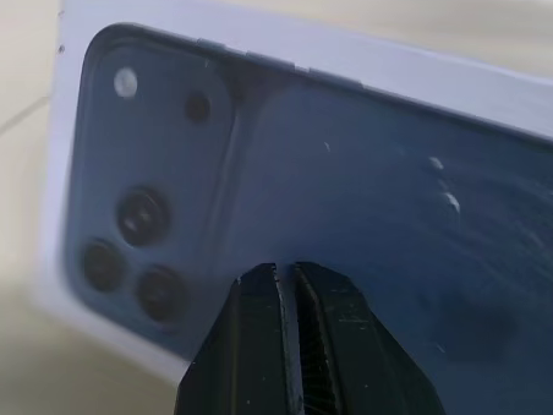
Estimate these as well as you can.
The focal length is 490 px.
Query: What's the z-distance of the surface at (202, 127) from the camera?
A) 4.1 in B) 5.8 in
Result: A
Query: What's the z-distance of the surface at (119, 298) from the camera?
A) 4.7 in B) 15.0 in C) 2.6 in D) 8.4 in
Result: A
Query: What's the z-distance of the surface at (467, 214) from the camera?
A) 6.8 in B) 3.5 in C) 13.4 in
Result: B
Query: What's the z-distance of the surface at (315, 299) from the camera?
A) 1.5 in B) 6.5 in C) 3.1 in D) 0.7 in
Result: C
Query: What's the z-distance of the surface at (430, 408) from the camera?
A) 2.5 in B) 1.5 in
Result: A
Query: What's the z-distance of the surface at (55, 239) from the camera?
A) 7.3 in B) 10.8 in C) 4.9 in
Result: C
